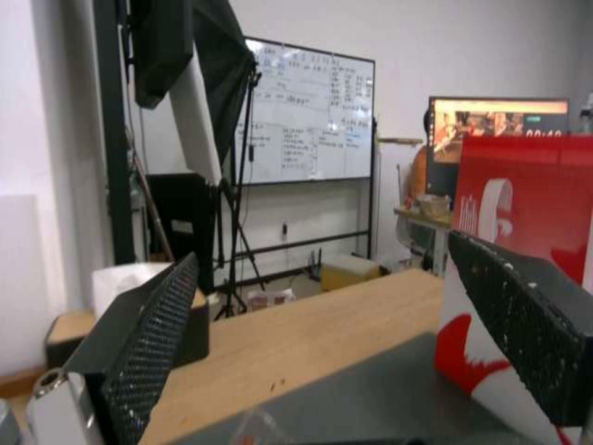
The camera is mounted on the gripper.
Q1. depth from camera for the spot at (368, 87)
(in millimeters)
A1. 3029 mm

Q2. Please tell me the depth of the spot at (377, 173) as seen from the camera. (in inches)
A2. 127.7 in

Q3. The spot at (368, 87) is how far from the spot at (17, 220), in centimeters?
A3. 302.1 cm

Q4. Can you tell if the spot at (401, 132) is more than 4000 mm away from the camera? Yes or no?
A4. no

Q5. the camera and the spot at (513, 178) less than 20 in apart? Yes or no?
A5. yes

